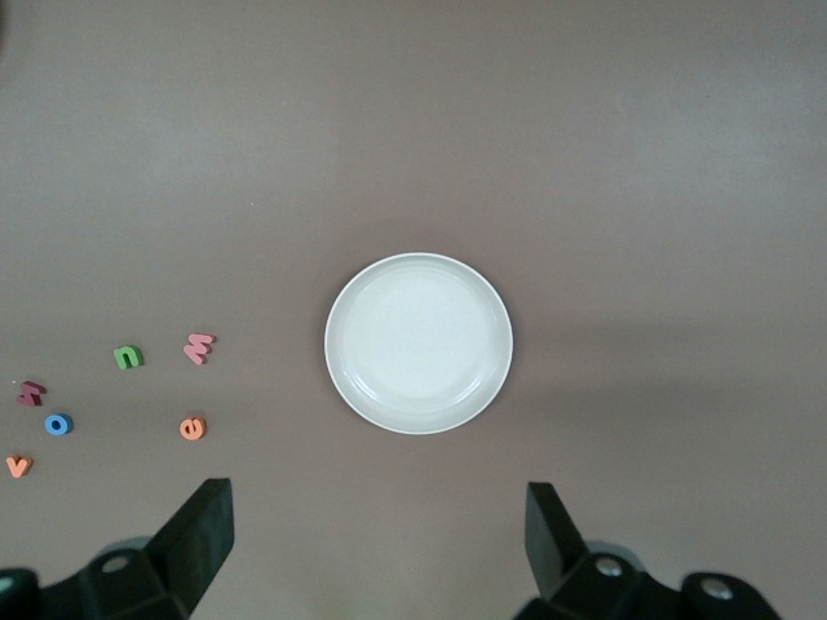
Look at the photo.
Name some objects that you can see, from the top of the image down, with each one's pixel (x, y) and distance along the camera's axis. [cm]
- white plate: [418, 342]; 54.8 cm
- green letter n: [127, 357]; 55.4 cm
- blue letter o: [58, 424]; 57.0 cm

